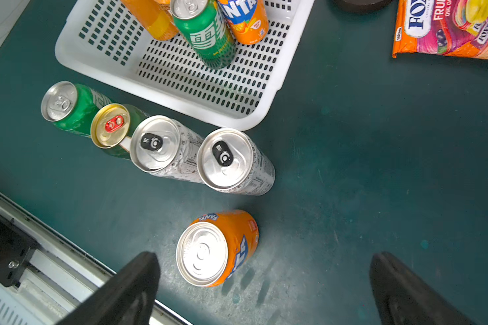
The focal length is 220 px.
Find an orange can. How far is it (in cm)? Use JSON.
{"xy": [211, 251], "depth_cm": 21.6}
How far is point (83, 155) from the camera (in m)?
0.409
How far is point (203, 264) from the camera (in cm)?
21.5
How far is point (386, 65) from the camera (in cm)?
35.7
